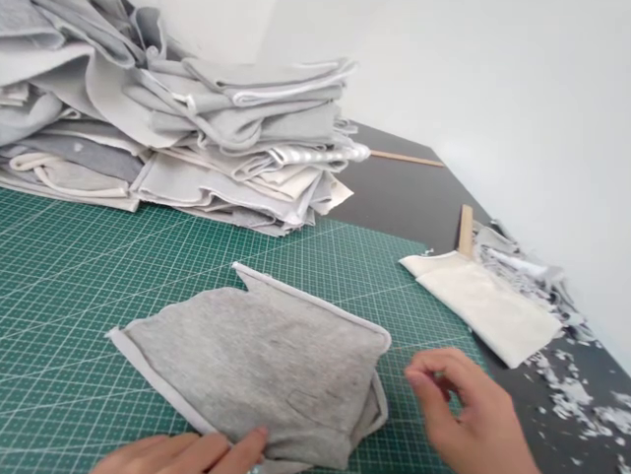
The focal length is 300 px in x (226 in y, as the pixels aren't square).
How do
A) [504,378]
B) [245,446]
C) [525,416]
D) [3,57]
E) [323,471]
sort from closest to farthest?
[245,446] → [323,471] → [3,57] → [525,416] → [504,378]

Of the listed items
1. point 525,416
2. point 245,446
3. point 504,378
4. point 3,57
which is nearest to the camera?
point 245,446

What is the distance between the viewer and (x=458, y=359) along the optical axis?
10.18 inches

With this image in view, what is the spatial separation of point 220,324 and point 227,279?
7.2cm

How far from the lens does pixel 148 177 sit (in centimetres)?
34.6

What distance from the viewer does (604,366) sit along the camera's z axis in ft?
1.674

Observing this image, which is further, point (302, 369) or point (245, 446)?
point (302, 369)

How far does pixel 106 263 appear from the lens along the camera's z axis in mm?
274

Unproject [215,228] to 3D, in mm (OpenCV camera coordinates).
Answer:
(-132, -15, 384)

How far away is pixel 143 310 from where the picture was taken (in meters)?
0.251

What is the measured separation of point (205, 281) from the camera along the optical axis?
1.014ft

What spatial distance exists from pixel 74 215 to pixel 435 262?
1.659 feet

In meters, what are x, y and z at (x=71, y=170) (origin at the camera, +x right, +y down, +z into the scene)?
(-0.271, -0.099, 0.309)

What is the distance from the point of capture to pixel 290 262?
391mm

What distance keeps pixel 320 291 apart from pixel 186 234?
0.619 feet

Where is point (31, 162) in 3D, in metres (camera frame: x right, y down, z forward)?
(-0.308, -0.109, 0.295)

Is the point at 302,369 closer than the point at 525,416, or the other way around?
the point at 302,369

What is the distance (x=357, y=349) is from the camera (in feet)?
0.962

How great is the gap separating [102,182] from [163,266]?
0.501 ft

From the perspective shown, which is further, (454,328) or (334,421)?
(454,328)

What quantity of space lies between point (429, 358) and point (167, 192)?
356mm

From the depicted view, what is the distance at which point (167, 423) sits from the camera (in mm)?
190

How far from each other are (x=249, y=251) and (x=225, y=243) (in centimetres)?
3.2
